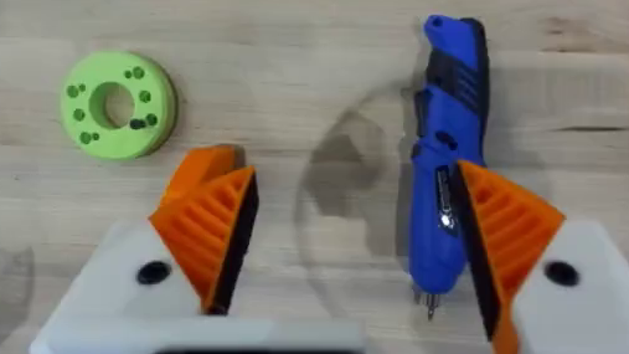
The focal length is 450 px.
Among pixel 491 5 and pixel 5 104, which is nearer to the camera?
pixel 491 5

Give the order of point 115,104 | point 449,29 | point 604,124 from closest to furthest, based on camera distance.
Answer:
1. point 449,29
2. point 604,124
3. point 115,104

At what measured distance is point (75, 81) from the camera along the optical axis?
1.230 feet

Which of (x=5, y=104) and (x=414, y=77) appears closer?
(x=414, y=77)

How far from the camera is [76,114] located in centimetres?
38.2

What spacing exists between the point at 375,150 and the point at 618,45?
206mm

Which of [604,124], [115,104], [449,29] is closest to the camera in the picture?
[449,29]

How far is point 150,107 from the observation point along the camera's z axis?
0.368m

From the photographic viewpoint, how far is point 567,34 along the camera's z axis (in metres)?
0.336

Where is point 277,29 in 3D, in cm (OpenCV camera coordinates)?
(-3.0, -12.1, 36.7)

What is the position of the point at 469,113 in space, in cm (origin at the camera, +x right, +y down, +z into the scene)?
(11.2, -4.6, 31.8)

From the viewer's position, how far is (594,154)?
0.344 m

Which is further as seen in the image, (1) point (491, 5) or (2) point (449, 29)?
(1) point (491, 5)

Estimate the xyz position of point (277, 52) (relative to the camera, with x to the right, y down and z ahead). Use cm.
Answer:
(-3.0, -10.2, 36.9)

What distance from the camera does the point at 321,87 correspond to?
36.7cm

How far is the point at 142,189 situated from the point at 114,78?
94 millimetres

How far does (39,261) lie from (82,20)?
0.214 m

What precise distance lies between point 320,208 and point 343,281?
6.4cm

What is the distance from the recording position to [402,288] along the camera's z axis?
0.377m

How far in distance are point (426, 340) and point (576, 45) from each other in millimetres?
267

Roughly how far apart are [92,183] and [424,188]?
11.09 inches

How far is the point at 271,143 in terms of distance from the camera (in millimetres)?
378

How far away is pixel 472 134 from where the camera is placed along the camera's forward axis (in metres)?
0.319
